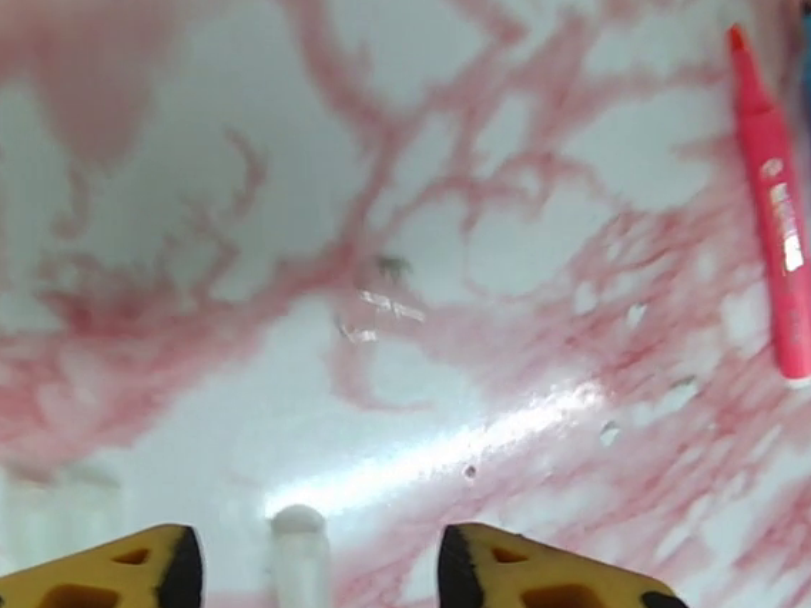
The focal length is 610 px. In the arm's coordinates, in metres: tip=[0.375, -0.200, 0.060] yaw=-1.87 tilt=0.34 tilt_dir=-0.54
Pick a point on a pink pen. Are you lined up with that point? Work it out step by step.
Pink pen: at (763, 134)
Where the gripper would land: (310, 419)
Error right in the image ≈ 0.132 m
Error up in the image ≈ 0.076 m
Image right, in the arm's axes = (cos(yaw), sin(yaw)) = (cos(-1.87), sin(-1.87)) = (-0.295, -0.956)
Image up, in the arm's axes = (-sin(yaw), cos(yaw)) = (0.956, -0.295)
Move = error right × image right + error up × image up = 0.132 × (-0.295, -0.956) + 0.076 × (0.956, -0.295) = (0.034, -0.149) m
New position = tip + move = (0.375, -0.200) + (0.034, -0.149) = (0.409, -0.349) m
Length of the move = √(0.034² + (-0.149)²) = 0.153 m
Lined up (within 0.02 m)? 0.153 ≥ 0.02, so no
